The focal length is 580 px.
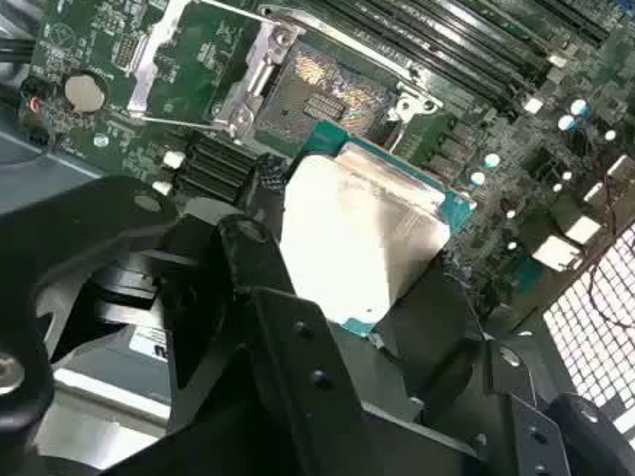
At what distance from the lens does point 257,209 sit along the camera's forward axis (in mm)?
129

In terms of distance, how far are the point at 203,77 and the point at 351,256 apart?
186 mm

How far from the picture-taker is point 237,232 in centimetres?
11.0

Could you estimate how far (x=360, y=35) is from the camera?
0.934 ft

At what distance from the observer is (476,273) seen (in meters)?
0.361

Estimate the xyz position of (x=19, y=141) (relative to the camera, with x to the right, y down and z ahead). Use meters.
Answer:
(-0.161, -0.052, 0.310)

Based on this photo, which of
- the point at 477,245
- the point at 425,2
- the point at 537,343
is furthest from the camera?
the point at 477,245

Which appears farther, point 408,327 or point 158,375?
point 158,375

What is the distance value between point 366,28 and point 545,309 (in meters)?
0.185

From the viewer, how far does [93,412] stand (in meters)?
0.216

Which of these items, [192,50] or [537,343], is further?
[537,343]

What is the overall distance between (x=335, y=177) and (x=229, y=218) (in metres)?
0.035

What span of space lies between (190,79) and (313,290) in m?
0.187

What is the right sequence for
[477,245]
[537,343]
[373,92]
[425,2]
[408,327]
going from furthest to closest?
[477,245] → [537,343] → [373,92] → [425,2] → [408,327]

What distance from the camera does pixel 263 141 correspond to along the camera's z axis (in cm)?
31.4

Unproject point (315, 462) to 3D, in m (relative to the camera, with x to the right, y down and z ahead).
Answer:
(0.000, 0.025, 0.064)

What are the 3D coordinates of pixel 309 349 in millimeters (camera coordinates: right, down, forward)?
(-1, 16, 82)

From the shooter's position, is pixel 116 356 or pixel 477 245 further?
pixel 477 245

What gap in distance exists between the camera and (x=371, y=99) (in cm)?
30.0

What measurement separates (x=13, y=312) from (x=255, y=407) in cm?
3.3

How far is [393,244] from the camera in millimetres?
148

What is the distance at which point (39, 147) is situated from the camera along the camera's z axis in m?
0.313

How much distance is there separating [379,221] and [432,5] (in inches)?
6.80
